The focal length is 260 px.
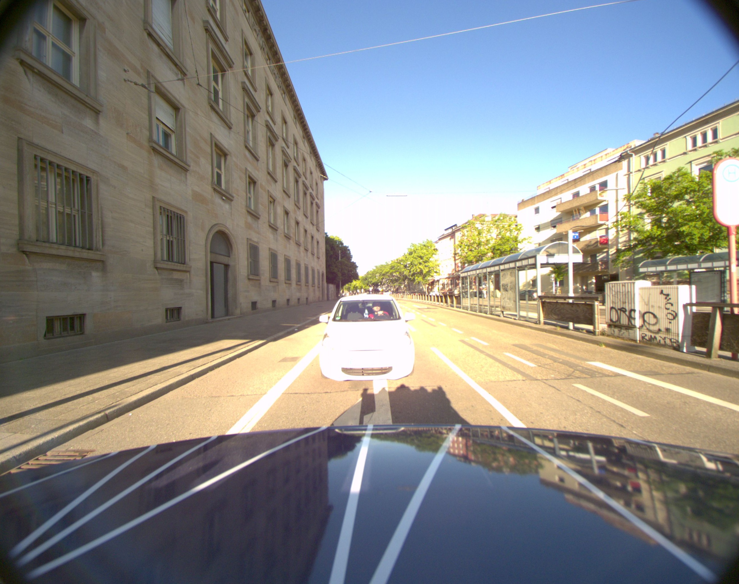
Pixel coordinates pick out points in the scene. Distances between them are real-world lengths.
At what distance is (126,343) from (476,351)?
33.4 feet

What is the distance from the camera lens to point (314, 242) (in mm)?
33674

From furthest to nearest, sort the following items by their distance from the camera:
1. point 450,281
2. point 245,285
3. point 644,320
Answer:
point 450,281
point 245,285
point 644,320

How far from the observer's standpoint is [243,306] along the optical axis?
14.9 m

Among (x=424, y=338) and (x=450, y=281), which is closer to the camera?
(x=424, y=338)

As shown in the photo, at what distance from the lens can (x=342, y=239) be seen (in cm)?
6234

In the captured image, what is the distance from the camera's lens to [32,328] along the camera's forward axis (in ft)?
18.6

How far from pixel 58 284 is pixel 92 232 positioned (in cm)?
163

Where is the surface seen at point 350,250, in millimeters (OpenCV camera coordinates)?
(-5059, -10675, 63052)

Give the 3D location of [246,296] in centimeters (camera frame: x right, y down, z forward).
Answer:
(-732, 8, 1531)

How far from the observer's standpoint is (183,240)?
10.2m

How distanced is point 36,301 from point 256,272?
36.0 ft

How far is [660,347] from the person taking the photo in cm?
556

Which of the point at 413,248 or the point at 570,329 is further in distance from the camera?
the point at 413,248

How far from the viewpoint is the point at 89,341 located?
6.79 meters

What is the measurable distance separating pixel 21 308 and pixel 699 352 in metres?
13.7

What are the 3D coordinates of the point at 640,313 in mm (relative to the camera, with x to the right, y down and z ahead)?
(6186, 435, 5958)

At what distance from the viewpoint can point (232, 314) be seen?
14106 mm

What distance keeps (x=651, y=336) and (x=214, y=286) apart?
612 inches

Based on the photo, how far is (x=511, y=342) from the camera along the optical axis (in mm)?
7718

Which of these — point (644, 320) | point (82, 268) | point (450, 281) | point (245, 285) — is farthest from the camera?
point (450, 281)

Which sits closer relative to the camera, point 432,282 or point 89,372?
point 89,372

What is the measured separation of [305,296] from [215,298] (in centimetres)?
1586
